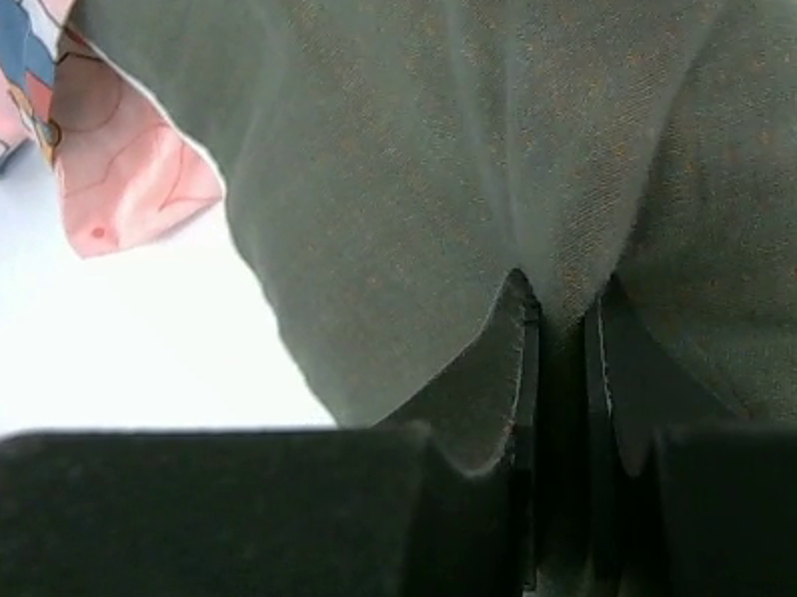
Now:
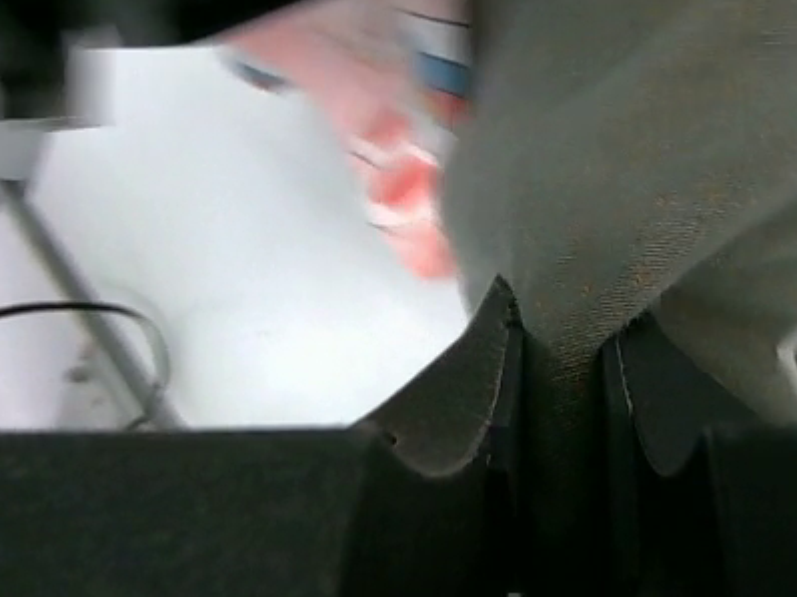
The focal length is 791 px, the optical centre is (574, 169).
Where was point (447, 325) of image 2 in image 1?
[169, 318]
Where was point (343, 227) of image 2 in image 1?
[41, 218]
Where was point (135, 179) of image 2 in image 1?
out of view
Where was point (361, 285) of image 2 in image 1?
[73, 284]
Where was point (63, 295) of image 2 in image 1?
out of view
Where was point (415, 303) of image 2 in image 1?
[132, 297]
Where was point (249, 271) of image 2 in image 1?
out of view
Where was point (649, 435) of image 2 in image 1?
on the gripper
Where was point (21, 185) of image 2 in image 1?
out of view
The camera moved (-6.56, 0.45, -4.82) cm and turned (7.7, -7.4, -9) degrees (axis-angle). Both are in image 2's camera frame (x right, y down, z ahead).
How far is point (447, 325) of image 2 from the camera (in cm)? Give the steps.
In image 1: (169, 318)
Lens distortion: small
With the camera's turn undone = (169, 318) rotated by (-7.7, 7.4, 9) degrees = (255, 363)
Shift in x = 255 - 447 = -192 px
Pixels from centre = 255 - 574 = -319 px
Depth = (focal length * move right - pixels from centre * move ahead) / shift = (791 * (-6.56) - (-319) * (-4.82)) / (-192) = (-5188.96 - 1537.58) / (-192) = -6726.54 / (-192) = 35.0 cm
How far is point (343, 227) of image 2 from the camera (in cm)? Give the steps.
In image 1: (41, 218)
Lens distortion: small
With the camera's turn undone = (41, 218) rotated by (-7.7, 7.4, 9) degrees = (165, 247)
Shift in x = 165 - 343 = -178 px
Pixels from centre = 165 - 574 = -409 px
Depth = (focal length * move right - pixels from centre * move ahead) / shift = (791 * (-6.56) - (-409) * (-4.82)) / (-178) = (-5188.96 - 1971.38) / (-178) = -7160.34 / (-178) = 40.2 cm
